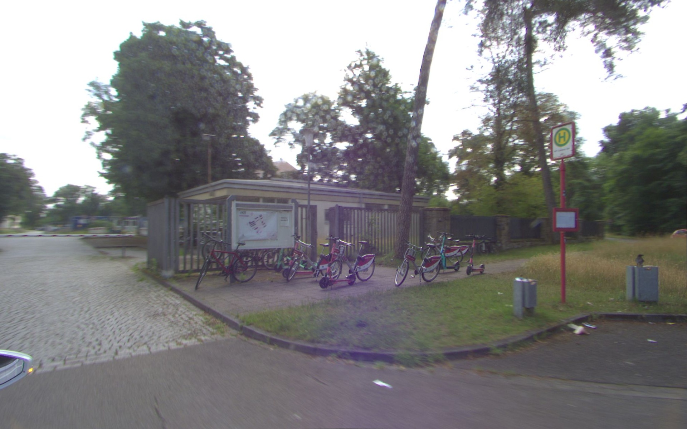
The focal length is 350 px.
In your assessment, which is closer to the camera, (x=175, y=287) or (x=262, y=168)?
(x=175, y=287)

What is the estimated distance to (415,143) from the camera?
42.0 feet

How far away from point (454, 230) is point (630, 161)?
42.2 m

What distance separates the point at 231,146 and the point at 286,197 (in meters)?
11.7

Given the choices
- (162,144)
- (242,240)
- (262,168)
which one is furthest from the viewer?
(262,168)

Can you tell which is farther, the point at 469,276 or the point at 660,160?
the point at 660,160

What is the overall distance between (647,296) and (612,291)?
1.69 meters

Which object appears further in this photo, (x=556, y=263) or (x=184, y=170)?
(x=184, y=170)

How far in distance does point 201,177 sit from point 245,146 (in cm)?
448

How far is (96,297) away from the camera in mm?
7746

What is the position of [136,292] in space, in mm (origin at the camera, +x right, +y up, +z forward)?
(-4976, -1638, 8421)

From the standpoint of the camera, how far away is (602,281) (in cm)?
872

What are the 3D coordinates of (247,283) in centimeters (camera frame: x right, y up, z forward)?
(-252, -155, 913)

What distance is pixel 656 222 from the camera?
4690 cm

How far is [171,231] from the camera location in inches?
395

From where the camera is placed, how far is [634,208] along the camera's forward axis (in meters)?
53.7

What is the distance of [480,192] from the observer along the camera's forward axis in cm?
2691

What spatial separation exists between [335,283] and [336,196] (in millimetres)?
15797

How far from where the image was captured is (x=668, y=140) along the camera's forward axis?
41.9 m

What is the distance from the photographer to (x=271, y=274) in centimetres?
1043

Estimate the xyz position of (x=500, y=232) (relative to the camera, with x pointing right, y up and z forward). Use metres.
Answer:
(9.06, -0.66, 20.34)

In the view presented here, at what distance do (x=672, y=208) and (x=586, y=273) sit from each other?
45065 millimetres

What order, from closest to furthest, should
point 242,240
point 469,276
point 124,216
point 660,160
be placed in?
point 242,240
point 469,276
point 660,160
point 124,216
